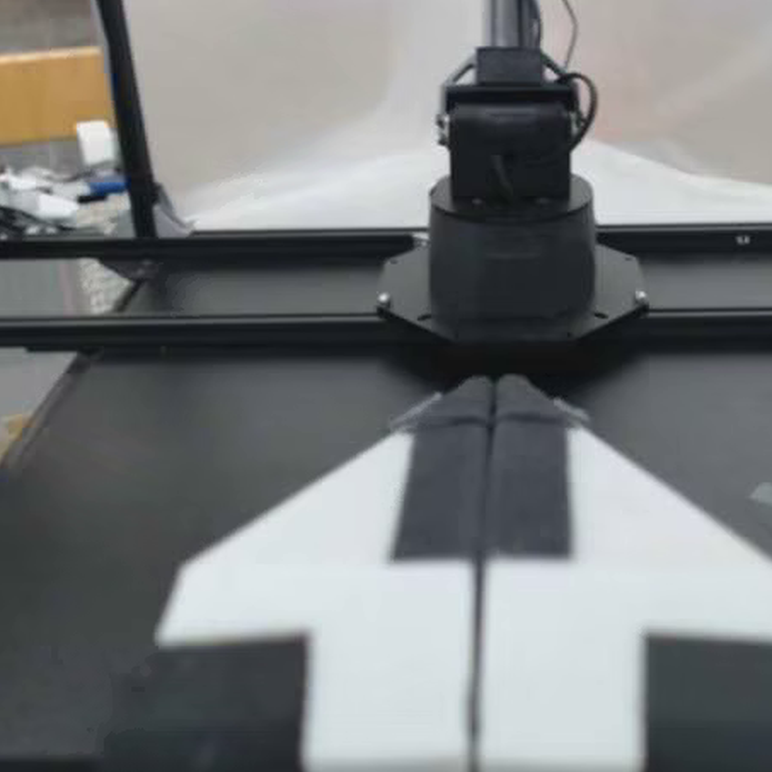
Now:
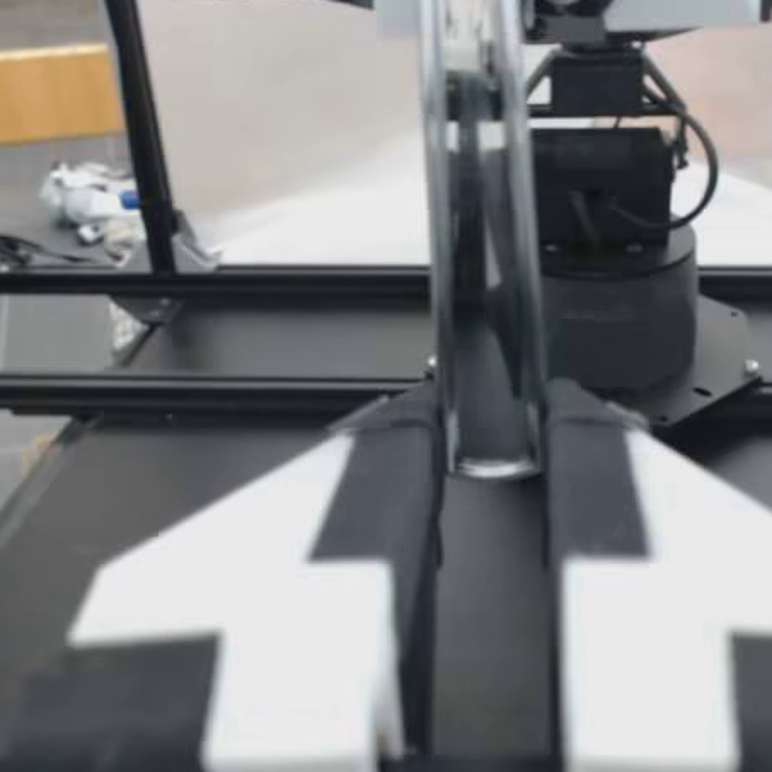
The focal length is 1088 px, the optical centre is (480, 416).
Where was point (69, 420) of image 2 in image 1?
[75, 354]
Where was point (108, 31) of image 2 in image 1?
[99, 30]
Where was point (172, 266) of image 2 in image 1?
[154, 232]
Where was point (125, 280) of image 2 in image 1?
[112, 245]
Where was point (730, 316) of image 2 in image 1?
[625, 259]
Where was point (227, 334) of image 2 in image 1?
[204, 286]
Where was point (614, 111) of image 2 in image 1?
[523, 82]
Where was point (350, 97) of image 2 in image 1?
[302, 87]
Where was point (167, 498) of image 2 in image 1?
[168, 407]
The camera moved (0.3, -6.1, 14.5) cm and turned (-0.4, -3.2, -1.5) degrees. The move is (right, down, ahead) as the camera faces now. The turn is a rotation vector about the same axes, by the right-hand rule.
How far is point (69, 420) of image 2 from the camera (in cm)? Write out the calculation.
Match in image 1: (75, 354)
Lens distortion: small
Corrected for the turn = (75, 354) rotated by (0.4, 3.2, 1.5) degrees = (144, 338)
Shift in y = 338 - 420 = -82 px
Pixels from centre = 338 - 416 = -78 px
Depth = (focal length × move down - pixels from centre × move ahead) / shift = (1088 × (-6.1) - (-78) × 14.5) / (-82) = (-6636.8 - (-1131)) / (-82) = -5505.8 / (-82) = 67.1 cm
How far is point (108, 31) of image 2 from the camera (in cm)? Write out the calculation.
Match in image 1: (99, 30)
Lens distortion: small
Corrected for the turn = (99, 30) rotated by (0.4, 3.2, 1.5) degrees = (175, 19)
Shift in x = 175 - 108 = 67 px
Pixels from centre = 175 - 480 = -305 px
Depth = (focal length × move right - pixels from centre × move ahead) / shift = (1088 × 0.3 - (-305) × 14.5) / 67 = (326.4 - (-4422.5)) / 67 = 4748.9 / 67 = 70.9 cm
